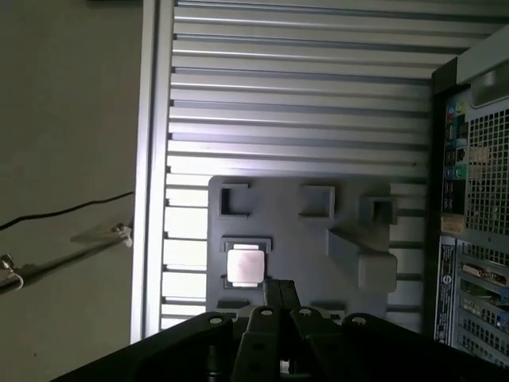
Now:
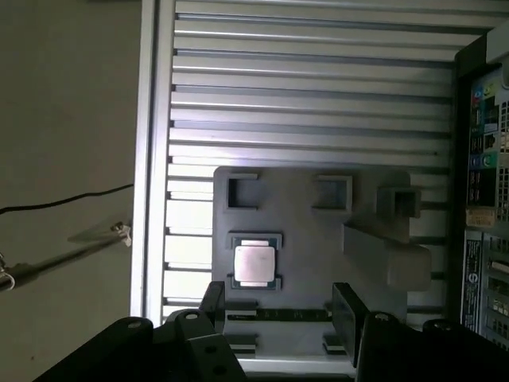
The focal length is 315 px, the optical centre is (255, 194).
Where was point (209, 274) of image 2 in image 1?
[204, 275]
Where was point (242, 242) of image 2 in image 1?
[235, 246]
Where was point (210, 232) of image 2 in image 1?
[205, 237]
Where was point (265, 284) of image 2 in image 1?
[255, 285]
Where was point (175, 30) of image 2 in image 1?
[173, 49]
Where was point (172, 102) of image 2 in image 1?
[171, 116]
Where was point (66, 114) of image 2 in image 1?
[68, 117]
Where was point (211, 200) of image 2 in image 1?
[206, 207]
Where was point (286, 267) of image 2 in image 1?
[275, 269]
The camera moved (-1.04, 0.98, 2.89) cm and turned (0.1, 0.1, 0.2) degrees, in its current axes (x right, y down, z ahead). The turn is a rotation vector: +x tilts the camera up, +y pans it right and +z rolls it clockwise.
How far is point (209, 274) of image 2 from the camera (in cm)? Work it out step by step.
Same point in image 1: (204, 275)
Lens distortion: small
Corrected for the turn = (204, 275) rotated by (-0.1, -0.1, -0.2) degrees = (204, 276)
Shift in x = 204 - 209 = -5 px, too small to triangulate
Depth by eye ~ 35.2 cm
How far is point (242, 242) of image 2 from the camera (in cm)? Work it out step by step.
Same point in image 1: (235, 246)
Lens distortion: small
Corrected for the turn = (235, 246) rotated by (-0.1, -0.1, -0.2) degrees = (235, 247)
Shift in x = 235 - 242 = -7 px, too small to triangulate
Depth by eye ~ 33.2 cm
